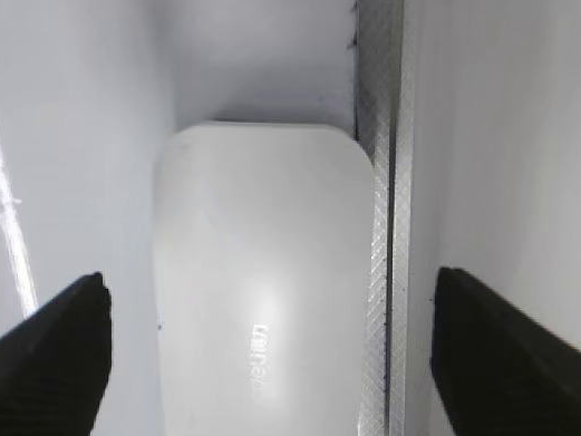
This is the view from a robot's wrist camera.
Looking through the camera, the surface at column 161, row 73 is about 17 centimetres away.
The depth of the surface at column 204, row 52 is 17 centimetres.
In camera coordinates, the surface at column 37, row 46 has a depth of 17 centimetres.
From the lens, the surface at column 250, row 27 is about 16 centimetres away.
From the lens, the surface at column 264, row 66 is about 17 centimetres away.
